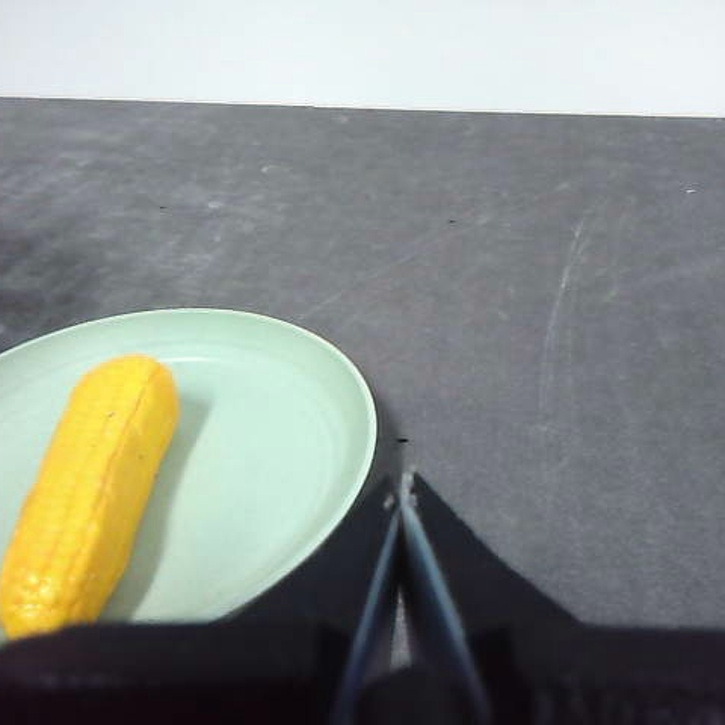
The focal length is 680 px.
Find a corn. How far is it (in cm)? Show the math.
Position in the image: (88, 491)
Endpoints: (35, 481), (141, 520)
Span in the image = √((141 − 35)² + (520 − 481)²) = 113 px
Actual span ≈ 4.0 cm
Depth = focal length × actual span / span in the image = 680 × 4.0 / 113 = 24.1 cm
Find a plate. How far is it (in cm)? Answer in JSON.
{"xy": [313, 438], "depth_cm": 30.7}
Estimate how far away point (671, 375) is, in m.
0.355
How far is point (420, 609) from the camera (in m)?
0.103
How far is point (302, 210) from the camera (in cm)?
53.2
